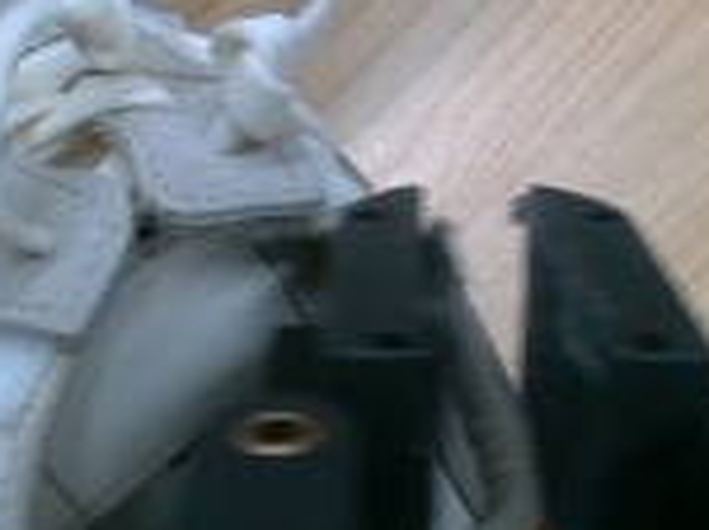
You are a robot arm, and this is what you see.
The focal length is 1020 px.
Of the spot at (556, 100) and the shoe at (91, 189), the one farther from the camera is the spot at (556, 100).
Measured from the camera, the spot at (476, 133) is 0.19 m away.
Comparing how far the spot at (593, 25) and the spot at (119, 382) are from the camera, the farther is the spot at (593, 25).
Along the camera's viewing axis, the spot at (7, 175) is 0.09 m out.
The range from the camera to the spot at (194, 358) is 0.09 m.
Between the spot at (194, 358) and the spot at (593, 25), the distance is 0.14 m.
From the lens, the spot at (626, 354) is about 0.08 m away.
